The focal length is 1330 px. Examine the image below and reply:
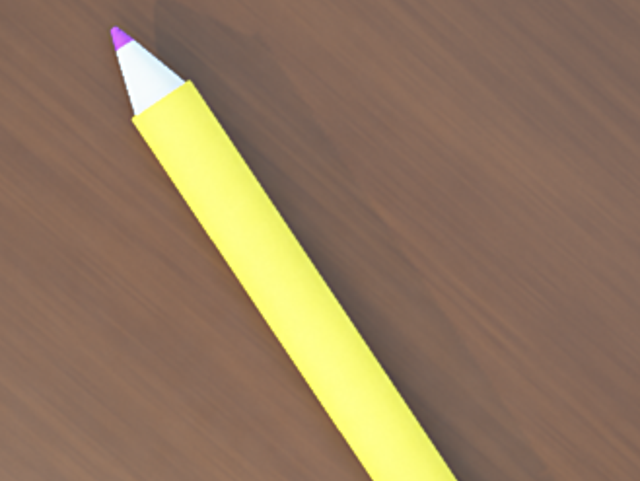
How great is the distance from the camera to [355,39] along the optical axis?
0.803ft

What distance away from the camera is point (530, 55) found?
0.818ft

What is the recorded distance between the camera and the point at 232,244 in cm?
23.2

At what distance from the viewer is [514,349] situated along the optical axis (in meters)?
0.251

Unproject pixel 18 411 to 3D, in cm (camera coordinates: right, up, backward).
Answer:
(-5.5, -3.1, -23.8)

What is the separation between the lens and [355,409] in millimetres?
235

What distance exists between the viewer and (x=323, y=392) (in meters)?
0.236

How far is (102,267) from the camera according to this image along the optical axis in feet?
0.786

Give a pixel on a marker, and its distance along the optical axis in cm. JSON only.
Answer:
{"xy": [318, 333], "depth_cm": 23.3}

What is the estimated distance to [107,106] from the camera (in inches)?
9.40
